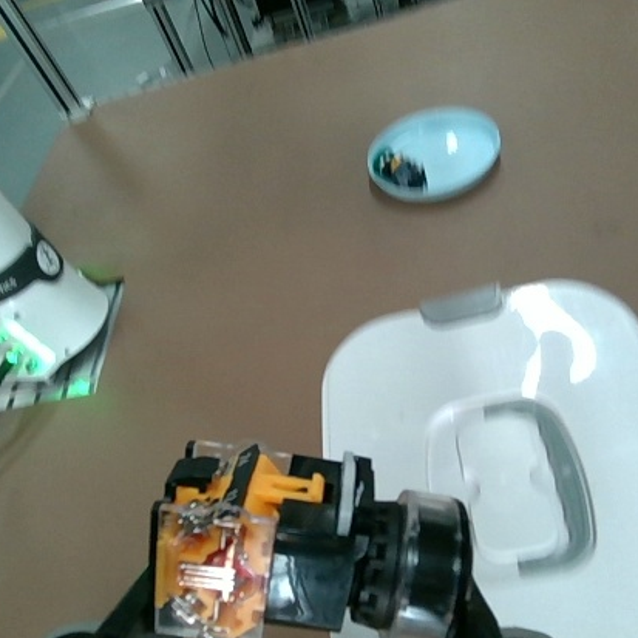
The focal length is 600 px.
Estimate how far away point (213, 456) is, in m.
0.13
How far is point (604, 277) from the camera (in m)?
0.66
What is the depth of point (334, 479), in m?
0.13
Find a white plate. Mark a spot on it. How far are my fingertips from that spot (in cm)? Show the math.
Where the fingertips would meet: at (314, 589), depth ≈ 16.4 cm
White plate: at (454, 141), depth ≈ 85.2 cm
Forward = object depth - fingertip depth = 85.2 - 16.4 = 68.8 cm
Right of the fingertips ≈ 15.5 cm
Down from the fingertips ≈ -39.0 cm
Total distance = sqrt(forward^2 + right^2 + down^2) = sqrt(68.8^2 + 15.5^2 + (-39.0)^2) = 80.6 cm
